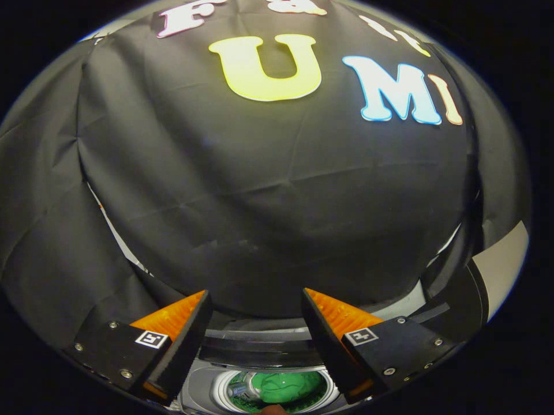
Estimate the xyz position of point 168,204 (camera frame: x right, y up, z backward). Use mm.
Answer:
(-299, 9, -454)

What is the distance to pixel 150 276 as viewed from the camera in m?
0.500

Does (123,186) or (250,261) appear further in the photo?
(250,261)

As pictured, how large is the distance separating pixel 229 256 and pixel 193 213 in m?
0.200

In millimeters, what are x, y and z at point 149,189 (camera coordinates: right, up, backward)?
(-347, 59, -420)

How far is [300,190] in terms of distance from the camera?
0.531 meters

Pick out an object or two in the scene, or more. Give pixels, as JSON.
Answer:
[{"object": "washing machine", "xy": [260, 346]}, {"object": "clothes", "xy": [287, 385]}]

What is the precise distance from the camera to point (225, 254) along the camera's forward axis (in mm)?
558

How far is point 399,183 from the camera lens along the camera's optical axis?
54.7 cm

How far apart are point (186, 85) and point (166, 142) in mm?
197

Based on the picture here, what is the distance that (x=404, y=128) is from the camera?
46.2 cm

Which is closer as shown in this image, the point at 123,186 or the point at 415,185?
the point at 123,186

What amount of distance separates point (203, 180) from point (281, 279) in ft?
1.563

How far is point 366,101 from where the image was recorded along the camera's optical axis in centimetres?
43.9

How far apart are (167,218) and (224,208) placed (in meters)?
0.173

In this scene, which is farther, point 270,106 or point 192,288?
point 192,288

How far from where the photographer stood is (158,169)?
41.0 cm

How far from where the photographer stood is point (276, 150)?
0.478m
